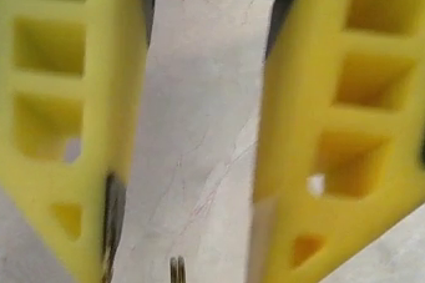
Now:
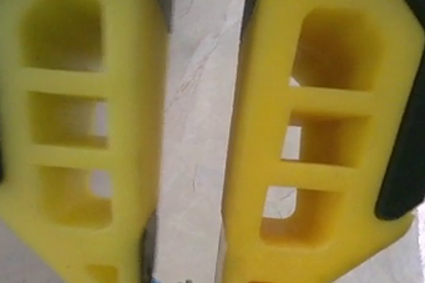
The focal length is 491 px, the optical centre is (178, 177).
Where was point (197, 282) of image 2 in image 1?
out of view
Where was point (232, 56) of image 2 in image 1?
[242, 180]
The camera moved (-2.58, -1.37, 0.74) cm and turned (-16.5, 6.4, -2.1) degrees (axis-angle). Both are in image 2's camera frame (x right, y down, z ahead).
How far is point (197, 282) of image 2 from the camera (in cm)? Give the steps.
Match in image 1: out of view, so can't triangulate
Estimated depth ≈ 26.7 cm
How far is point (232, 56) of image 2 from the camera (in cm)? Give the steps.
Match in image 1: (242, 180)
Lens distortion: small
With the camera's turn undone = (242, 180) rotated by (16.5, -6.4, 2.1) degrees = (190, 37)
Disparity in x = 190 - 232 = -42 px
Pixels from centre = 190 - 178 = 12 px
Depth = (focal length · move right - pixels from centre · move ahead) / disparity = (491 · (-2.58) - 12 · 0.74) / (-42) = (-1266.78 - 8.88) / (-42) = -1275.66 / (-42) = 30.4 cm
